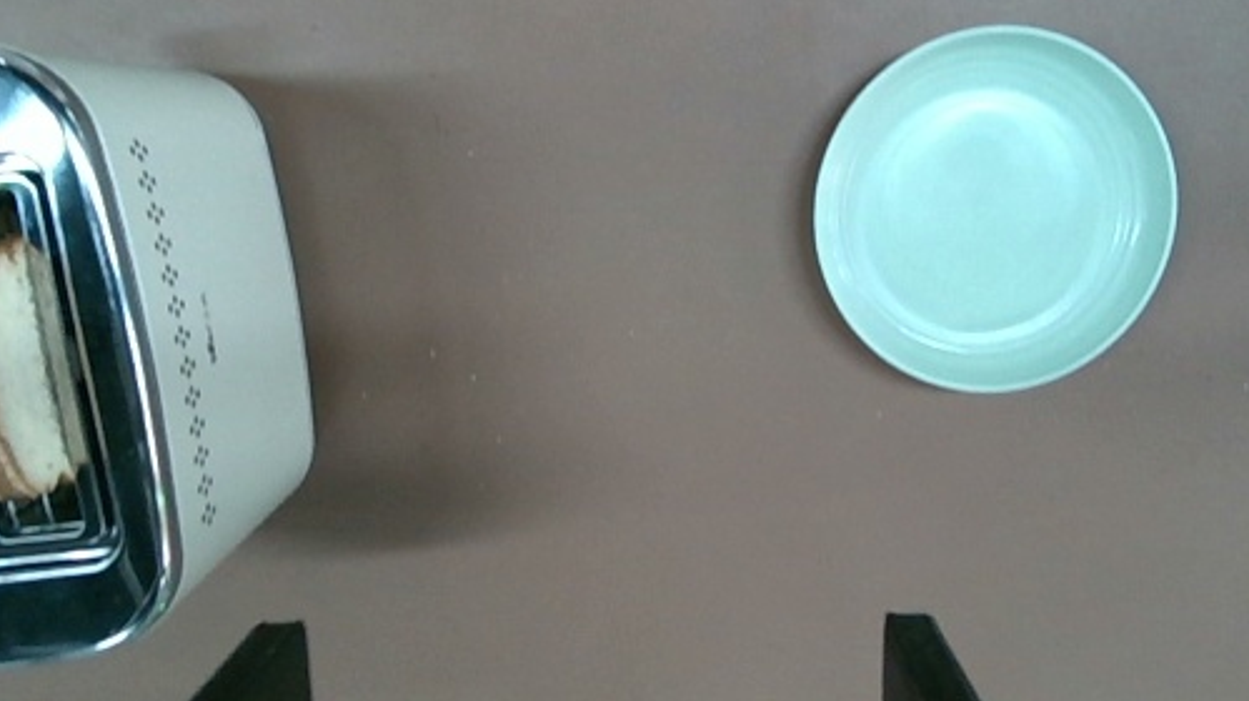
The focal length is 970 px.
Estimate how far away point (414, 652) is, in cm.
58.9
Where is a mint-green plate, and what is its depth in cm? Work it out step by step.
Position in the image: (997, 189)
Opposite edges: (994, 26), (994, 391)
Span in pixels = 391 − 26 = 365 px
Actual span ≈ 20.2 cm
Depth = focal length × actual span ÷ span in pixels = 970 × 20.2 ÷ 365 = 53.7 cm
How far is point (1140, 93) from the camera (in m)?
0.521
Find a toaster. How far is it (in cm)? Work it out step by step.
Position in the image: (131, 173)
Opposite edges: (83, 63), (83, 652)
Span in pixels = 652 − 63 = 589 px
Actual span ≈ 24.0 cm
Depth = focal length × actual span ÷ span in pixels = 970 × 24.0 ÷ 589 = 39.5 cm
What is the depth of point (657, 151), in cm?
54.5
